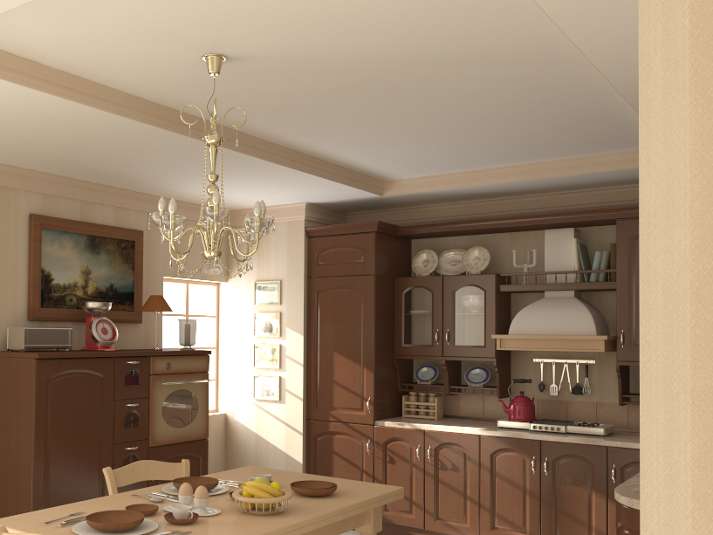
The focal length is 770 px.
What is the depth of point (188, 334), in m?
5.520
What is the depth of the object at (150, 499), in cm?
323.1
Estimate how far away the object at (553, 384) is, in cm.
549.9
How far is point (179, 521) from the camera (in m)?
2.826
